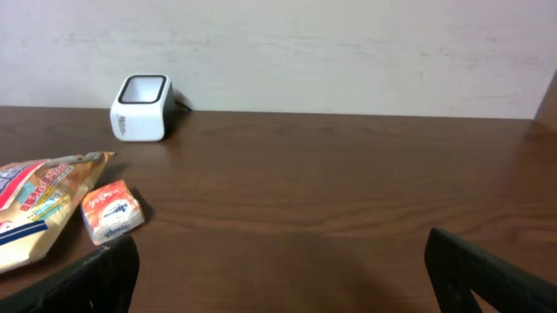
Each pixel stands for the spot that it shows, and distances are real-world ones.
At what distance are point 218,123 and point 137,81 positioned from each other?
162 millimetres

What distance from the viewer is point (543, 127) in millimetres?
559

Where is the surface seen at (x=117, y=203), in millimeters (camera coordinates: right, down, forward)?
(-173, 53, 307)

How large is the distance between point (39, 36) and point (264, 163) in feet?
1.688

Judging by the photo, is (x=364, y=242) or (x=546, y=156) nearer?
(x=364, y=242)

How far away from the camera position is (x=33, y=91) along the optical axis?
0.602 meters

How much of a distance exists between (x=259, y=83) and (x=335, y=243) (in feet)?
1.243

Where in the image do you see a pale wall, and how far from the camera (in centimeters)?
[348,52], 54.0 centimeters

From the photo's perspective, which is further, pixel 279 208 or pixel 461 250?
pixel 279 208

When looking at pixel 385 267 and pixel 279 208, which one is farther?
pixel 279 208

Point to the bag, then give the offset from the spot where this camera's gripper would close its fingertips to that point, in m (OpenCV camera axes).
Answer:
[39,204], offset (-0.241, 0.016, 0.191)

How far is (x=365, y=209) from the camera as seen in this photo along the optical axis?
0.348 m

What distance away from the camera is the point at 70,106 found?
0.618 meters

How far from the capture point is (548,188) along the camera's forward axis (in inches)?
15.41

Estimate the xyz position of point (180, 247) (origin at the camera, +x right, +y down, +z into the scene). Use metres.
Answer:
(-0.100, 0.097, 0.296)

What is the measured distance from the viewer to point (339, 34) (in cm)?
52.5

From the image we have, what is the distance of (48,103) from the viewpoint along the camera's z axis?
2.020ft

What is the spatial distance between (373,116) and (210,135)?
0.338 meters

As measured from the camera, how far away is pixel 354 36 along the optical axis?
0.526m
